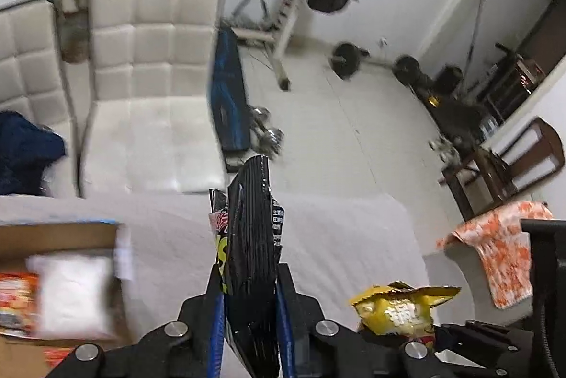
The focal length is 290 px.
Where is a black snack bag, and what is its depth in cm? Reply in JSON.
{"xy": [252, 253], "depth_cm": 10.2}
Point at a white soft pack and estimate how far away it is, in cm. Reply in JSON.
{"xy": [73, 301], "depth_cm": 28.0}
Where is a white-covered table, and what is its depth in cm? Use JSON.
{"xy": [342, 234], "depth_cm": 48.5}
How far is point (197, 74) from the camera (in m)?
0.92
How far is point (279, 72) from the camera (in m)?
1.86
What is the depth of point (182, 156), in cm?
85.7
